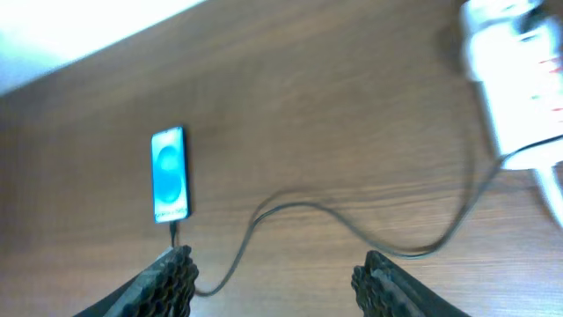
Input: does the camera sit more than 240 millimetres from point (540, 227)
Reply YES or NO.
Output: YES
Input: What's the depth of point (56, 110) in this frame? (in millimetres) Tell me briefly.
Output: Roughly 668 millimetres from the viewpoint.
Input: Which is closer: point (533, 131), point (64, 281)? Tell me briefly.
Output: Point (533, 131).
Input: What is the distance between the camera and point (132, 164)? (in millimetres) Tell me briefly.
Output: It's 544 millimetres away.
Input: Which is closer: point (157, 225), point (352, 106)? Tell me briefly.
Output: Point (352, 106), I think.
